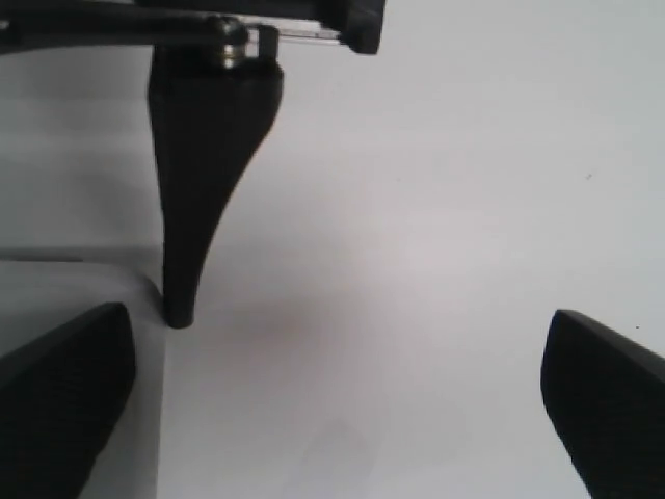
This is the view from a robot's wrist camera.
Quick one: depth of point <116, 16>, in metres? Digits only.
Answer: 0.086
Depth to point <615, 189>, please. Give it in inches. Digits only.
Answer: 9.2
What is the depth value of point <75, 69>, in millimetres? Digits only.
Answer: 184
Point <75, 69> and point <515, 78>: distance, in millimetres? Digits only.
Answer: 187
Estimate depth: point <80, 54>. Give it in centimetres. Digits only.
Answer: 18.6
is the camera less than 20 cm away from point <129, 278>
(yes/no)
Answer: Yes
